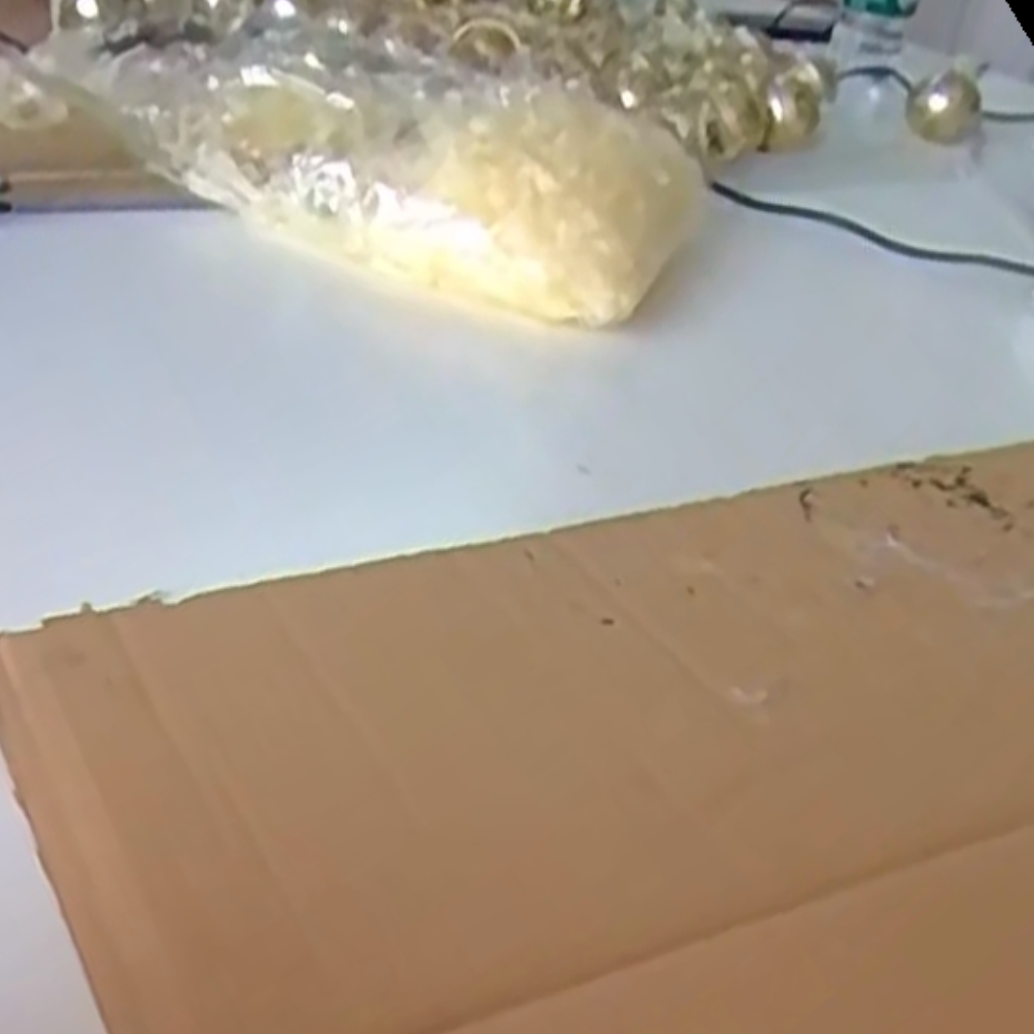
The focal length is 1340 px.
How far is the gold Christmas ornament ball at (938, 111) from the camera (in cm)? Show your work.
Endpoints: (905, 107), (981, 107)
True span ~ 6.0 cm
Apparent span = 981 - 905 = 76 px
Depth = focal length * true span / apparent span = 1340 * 6.0 / 76 = 105.8 cm
